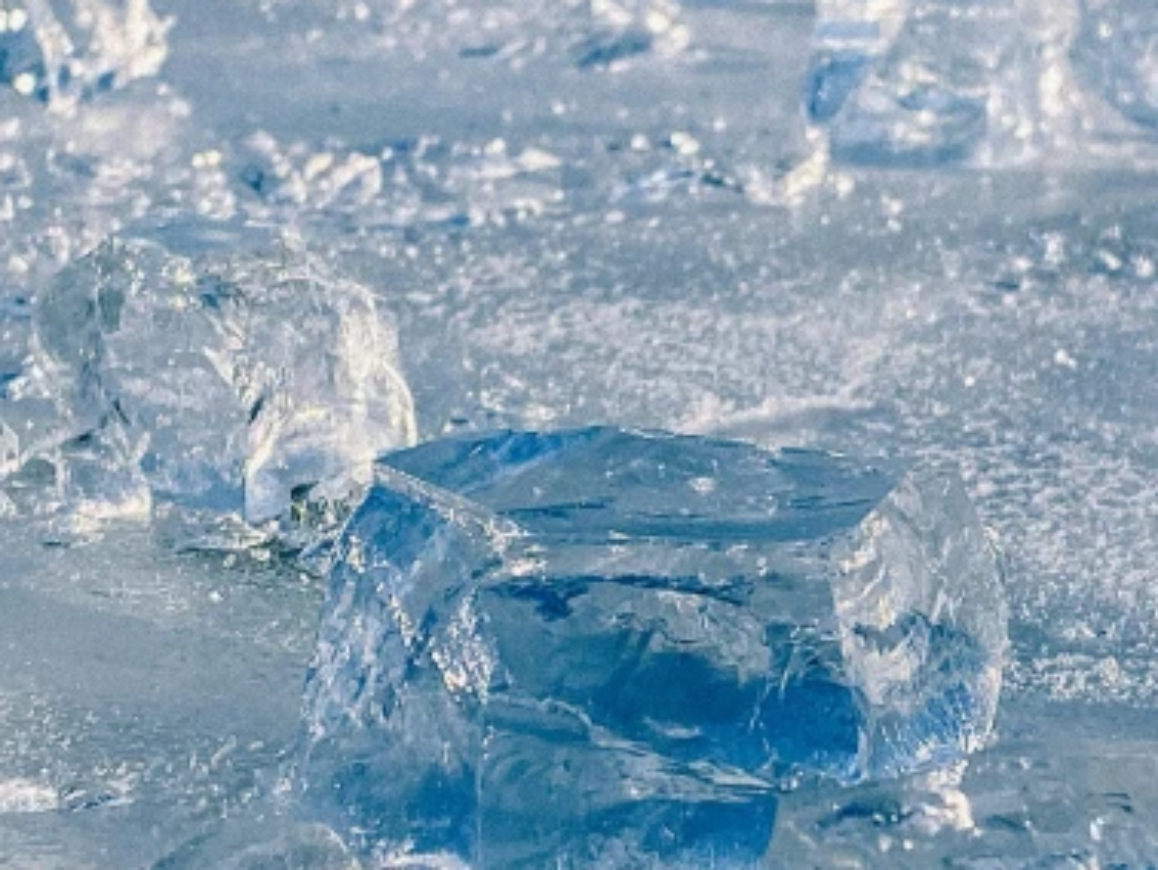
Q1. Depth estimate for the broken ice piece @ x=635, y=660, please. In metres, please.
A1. 1.170

